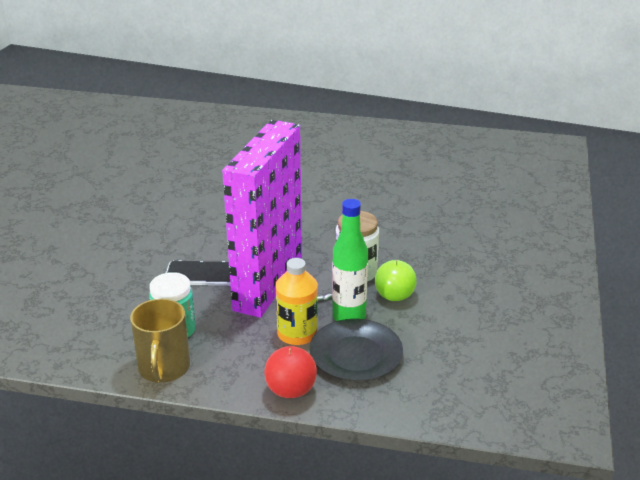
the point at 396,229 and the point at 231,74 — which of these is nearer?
the point at 396,229

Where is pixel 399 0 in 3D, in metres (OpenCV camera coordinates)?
(0.331, -0.996, 3.726)

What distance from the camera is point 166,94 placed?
400.5cm

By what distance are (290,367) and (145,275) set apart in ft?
1.464

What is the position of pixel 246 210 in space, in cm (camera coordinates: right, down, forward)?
(-12.1, -4.8, 146.9)

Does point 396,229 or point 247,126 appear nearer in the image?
point 396,229

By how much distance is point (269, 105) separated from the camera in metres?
3.909

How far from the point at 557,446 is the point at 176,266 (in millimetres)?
772

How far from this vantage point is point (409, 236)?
5.918 feet

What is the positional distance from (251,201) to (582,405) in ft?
2.021

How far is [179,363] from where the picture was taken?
1.444 metres

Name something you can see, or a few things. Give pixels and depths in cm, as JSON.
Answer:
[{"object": "plate", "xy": [356, 349], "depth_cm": 151.0}, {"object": "box", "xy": [263, 215], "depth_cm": 149.8}]

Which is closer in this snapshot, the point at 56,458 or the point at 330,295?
the point at 330,295

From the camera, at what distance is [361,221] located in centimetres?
163.0

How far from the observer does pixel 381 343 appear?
1.519 m

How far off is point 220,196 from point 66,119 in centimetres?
56.5

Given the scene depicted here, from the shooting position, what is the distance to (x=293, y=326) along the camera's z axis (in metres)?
1.504

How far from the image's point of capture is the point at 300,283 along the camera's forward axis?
1472 millimetres
